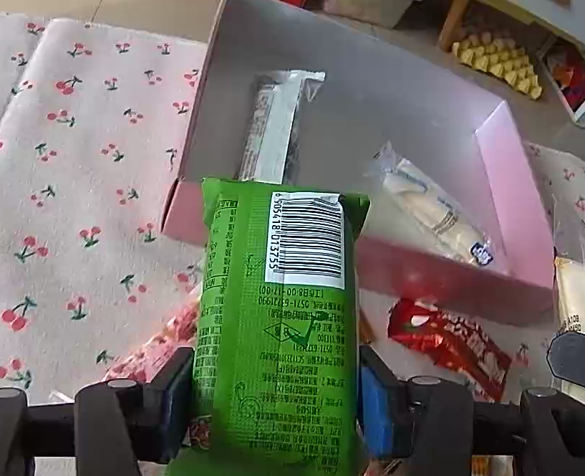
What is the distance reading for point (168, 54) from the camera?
355 millimetres

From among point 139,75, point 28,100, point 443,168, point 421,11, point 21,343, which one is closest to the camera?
point 21,343

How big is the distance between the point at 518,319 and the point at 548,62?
141.1cm

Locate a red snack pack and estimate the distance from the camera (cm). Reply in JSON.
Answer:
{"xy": [450, 340], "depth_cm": 27.7}

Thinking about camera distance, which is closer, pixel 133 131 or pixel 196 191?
pixel 196 191

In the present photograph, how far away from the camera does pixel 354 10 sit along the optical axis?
1129 mm

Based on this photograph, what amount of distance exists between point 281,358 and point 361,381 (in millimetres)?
20

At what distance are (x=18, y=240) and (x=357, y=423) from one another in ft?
0.64

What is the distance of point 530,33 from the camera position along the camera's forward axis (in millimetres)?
1437

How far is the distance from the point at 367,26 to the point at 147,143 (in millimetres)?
984

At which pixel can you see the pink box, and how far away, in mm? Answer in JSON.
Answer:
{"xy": [514, 207], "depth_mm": 381}

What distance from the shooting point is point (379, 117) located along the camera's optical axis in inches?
15.99

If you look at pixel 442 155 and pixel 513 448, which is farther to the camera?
pixel 442 155

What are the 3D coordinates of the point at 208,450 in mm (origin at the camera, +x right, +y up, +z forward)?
(-19, -49, 116)

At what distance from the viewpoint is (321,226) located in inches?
5.71

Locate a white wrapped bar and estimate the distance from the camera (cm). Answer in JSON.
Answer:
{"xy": [278, 125], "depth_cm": 30.4}

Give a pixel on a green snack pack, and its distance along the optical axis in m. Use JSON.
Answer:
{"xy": [281, 322], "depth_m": 0.132}

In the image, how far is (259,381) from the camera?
0.12m

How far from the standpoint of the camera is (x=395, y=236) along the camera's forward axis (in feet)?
1.11

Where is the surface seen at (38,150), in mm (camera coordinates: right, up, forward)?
(-141, 49, 271)

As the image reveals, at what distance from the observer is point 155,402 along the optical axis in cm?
10.3
